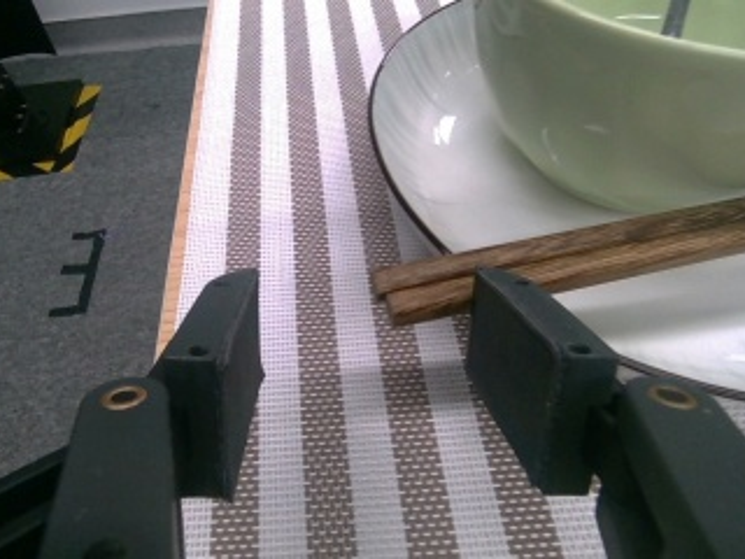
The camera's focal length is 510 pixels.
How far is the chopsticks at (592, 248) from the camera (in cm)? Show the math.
True size ≈ 1.2 cm
Opposite edges: (588, 226), (599, 283)
Apparent size = √((599 − 588)² + (283 − 226)²) = 58 px
Distance = focal length × true size ÷ apparent size = 510 × 1.2 ÷ 58 = 10.6 cm
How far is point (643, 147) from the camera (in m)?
0.118
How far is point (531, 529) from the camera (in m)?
0.114
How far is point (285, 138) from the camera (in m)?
0.200
